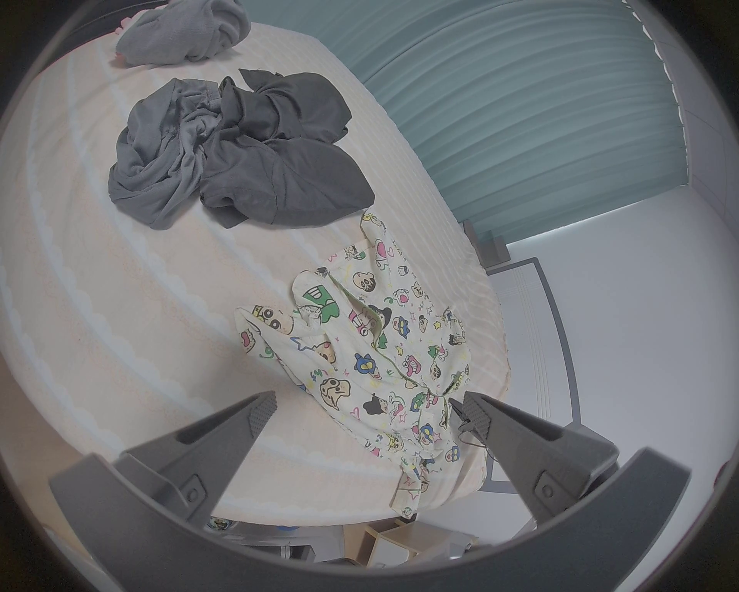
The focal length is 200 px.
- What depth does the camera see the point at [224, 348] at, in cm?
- 16.7 centimetres
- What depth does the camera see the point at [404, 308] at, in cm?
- 42.5 centimetres
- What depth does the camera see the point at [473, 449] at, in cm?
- 52.9 centimetres
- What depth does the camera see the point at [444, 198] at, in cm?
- 144.6 centimetres
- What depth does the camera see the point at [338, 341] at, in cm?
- 25.0 centimetres
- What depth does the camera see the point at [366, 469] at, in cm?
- 24.3 centimetres
